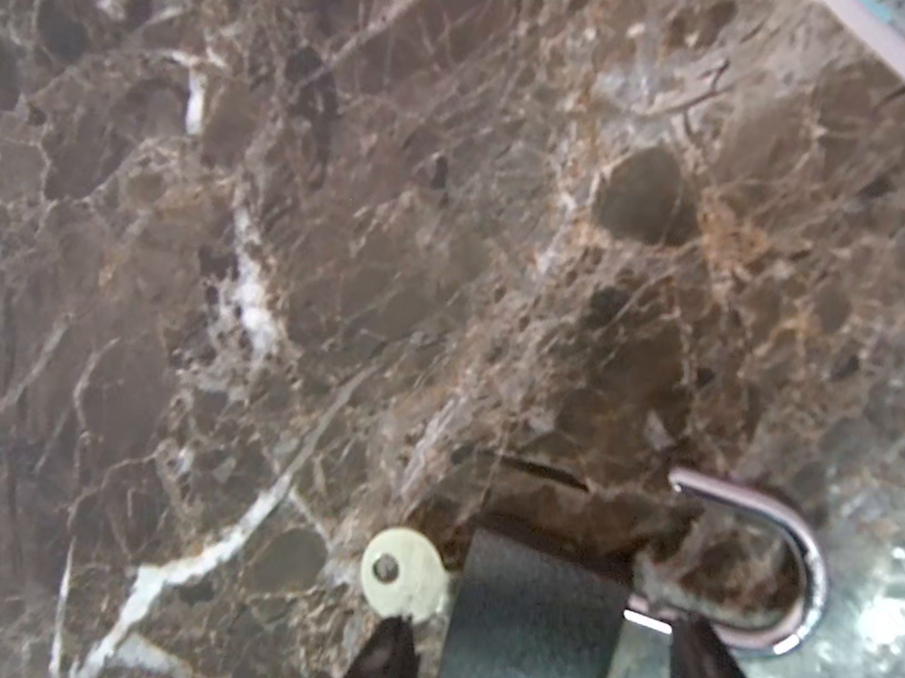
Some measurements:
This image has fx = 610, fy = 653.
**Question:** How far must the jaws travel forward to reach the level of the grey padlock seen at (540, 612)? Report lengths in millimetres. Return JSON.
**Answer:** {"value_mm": 7}

